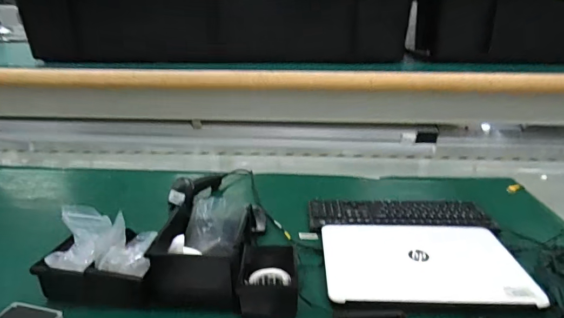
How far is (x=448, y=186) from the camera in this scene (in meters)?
1.230

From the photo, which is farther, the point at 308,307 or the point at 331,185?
the point at 331,185

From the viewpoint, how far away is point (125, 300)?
2.266ft

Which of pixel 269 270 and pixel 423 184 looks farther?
pixel 423 184

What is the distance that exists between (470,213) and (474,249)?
17.9 centimetres

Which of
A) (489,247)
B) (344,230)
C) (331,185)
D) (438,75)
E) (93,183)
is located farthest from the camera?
(331,185)

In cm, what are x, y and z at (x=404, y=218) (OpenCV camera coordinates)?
(29.2, 14.0, 92.6)

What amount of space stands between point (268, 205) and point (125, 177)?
63.3 cm

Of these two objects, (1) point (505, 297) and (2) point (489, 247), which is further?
(2) point (489, 247)

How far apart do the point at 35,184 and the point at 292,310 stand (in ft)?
2.995

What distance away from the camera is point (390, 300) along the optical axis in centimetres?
70.9

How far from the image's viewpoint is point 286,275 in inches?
27.22

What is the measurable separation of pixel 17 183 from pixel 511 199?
1.415 m

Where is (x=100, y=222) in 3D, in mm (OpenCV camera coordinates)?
(-357, 125, 765)

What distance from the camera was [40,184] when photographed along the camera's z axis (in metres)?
1.158

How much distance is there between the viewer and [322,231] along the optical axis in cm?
88.0

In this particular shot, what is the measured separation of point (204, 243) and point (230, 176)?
0.437 metres

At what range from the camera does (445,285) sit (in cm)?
71.5

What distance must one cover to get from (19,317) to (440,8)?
0.702 m

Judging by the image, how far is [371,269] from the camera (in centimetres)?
76.4

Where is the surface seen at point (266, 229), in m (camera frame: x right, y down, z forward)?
(-0.036, 0.166, 0.920)

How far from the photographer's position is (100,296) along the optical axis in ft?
2.277

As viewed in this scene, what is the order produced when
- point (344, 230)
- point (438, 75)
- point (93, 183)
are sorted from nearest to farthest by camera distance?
point (438, 75)
point (344, 230)
point (93, 183)
